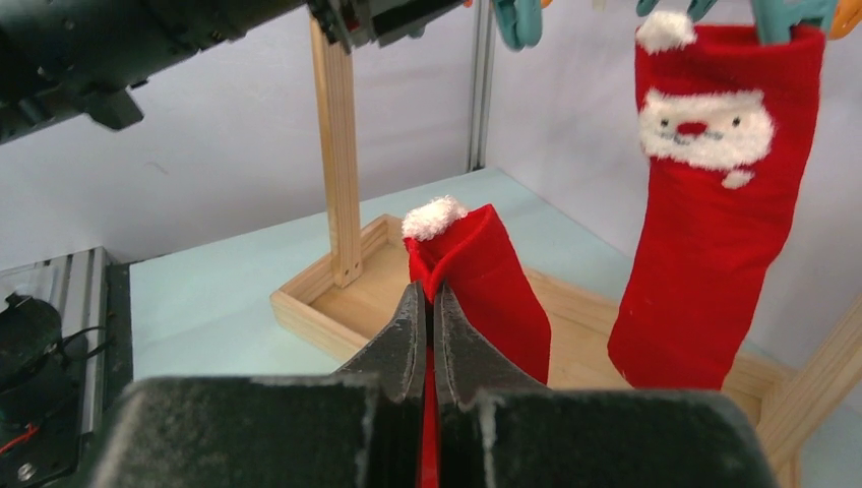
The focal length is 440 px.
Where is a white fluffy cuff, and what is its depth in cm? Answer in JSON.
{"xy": [429, 219], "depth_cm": 16.7}
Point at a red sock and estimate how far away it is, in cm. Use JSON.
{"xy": [728, 90], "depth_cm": 17.7}
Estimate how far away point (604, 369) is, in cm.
52.6
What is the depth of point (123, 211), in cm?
70.4
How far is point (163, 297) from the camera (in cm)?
62.5
